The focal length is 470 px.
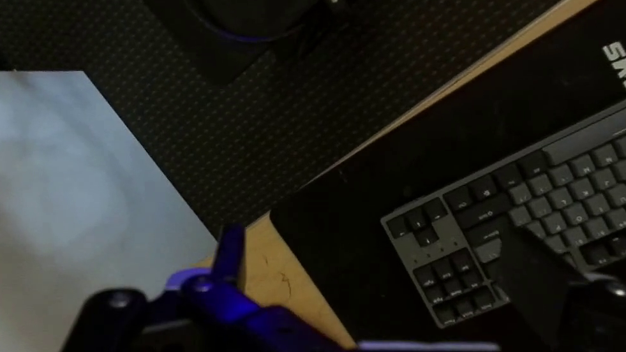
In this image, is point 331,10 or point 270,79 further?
point 270,79

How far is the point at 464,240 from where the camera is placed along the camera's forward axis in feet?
1.545

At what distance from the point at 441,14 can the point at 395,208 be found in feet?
2.939

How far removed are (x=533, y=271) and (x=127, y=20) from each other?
144.8cm

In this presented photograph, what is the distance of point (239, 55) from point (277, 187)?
89.3 centimetres

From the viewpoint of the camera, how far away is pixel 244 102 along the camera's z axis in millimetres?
1362

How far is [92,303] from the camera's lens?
10.2 cm

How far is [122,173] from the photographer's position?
1.243 metres

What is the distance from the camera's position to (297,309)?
0.544 metres

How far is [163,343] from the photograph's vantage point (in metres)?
0.107

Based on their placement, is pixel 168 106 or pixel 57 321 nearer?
pixel 57 321

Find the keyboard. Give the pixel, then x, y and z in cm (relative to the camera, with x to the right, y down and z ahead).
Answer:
(581, 190), at (24.4, 1.3, 44.0)

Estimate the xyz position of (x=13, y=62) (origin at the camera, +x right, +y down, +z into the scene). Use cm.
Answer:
(-95.3, -36.0, 145.1)

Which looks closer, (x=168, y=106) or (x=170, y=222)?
(x=170, y=222)

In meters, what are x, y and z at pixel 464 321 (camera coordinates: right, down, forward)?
(0.161, 0.156, 0.505)

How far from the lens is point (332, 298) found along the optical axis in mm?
531

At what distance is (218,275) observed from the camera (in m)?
0.119

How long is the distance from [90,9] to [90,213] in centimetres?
69.0
